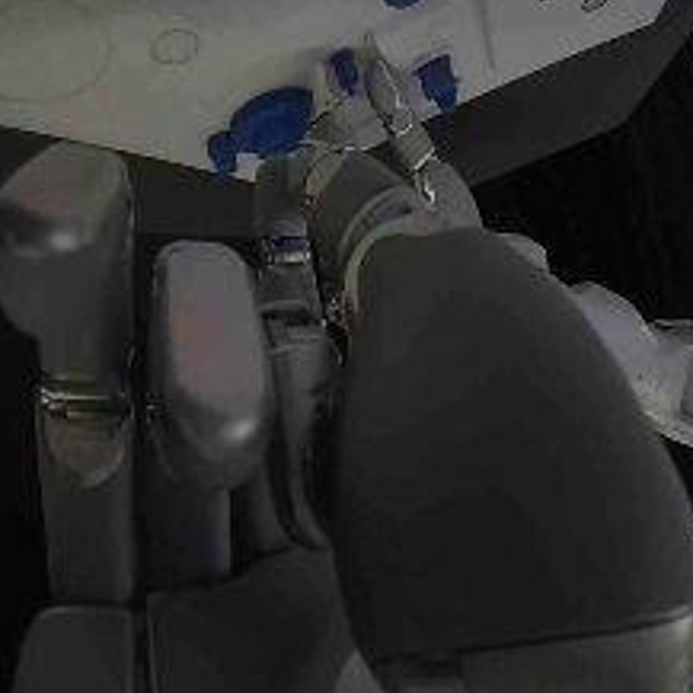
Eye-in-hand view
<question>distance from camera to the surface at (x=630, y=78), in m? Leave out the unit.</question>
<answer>0.411</answer>
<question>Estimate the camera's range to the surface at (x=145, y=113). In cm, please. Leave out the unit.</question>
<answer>21.0</answer>
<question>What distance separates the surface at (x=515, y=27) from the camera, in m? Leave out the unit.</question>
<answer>0.234</answer>
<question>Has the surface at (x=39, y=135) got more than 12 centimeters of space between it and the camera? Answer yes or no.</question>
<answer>yes</answer>
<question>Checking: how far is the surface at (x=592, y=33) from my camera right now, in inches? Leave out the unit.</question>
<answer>10.5</answer>
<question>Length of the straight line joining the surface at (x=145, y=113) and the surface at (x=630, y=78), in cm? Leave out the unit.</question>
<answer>52.8</answer>
